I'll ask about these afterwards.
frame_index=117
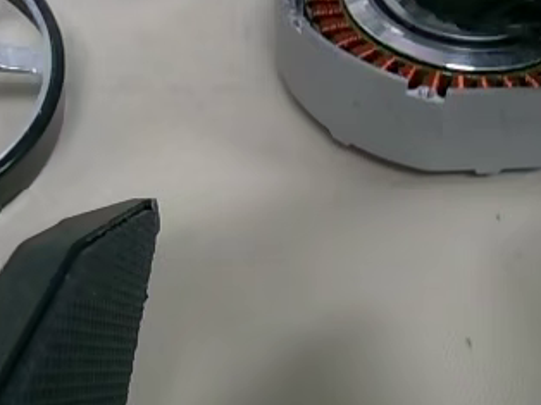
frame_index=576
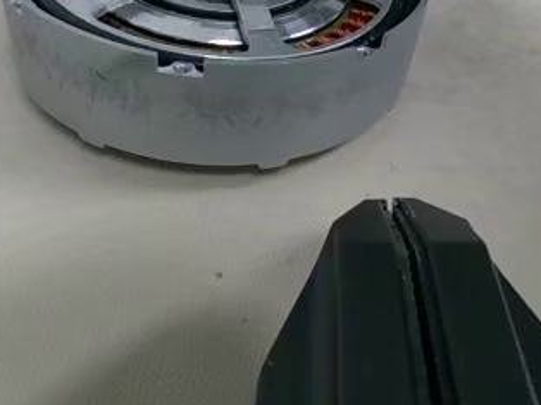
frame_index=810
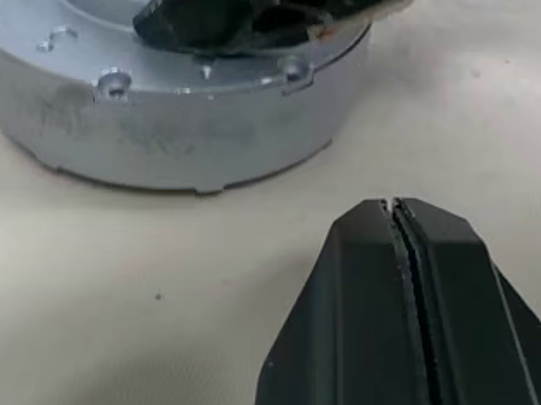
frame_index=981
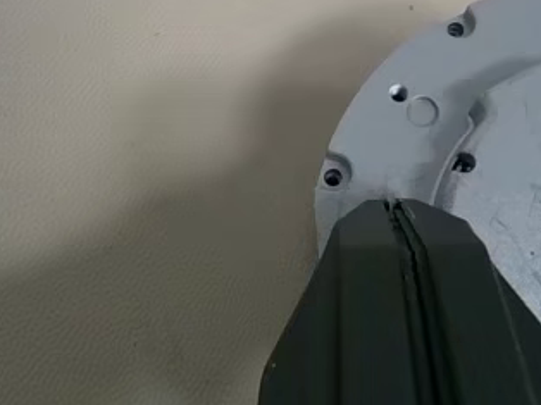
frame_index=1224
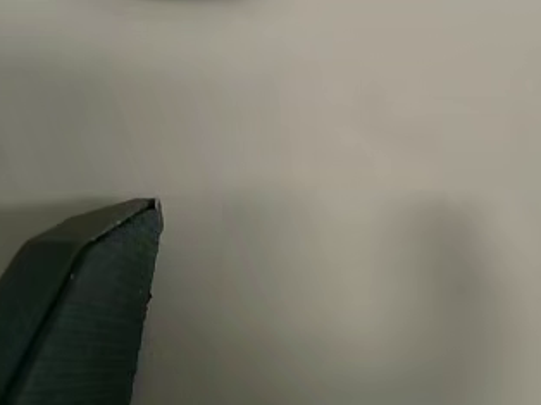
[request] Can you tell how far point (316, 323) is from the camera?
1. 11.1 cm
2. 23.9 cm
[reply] 1
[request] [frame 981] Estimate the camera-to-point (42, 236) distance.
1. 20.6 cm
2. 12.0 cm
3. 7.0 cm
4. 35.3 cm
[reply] 2
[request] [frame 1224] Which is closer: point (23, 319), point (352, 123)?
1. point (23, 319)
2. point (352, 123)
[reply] 1
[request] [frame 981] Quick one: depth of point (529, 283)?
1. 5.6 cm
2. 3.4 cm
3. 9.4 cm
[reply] 3
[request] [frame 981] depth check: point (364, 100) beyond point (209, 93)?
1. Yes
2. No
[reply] 2
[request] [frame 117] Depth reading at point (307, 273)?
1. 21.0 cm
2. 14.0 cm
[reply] 2
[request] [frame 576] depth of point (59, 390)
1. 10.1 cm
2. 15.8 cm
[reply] 1
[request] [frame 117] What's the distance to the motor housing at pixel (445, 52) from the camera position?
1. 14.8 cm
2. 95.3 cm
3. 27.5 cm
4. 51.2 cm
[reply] 1
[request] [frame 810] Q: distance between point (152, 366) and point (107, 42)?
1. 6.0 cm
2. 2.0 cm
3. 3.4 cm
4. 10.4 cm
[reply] 1
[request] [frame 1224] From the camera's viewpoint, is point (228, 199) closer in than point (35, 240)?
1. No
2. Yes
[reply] 1
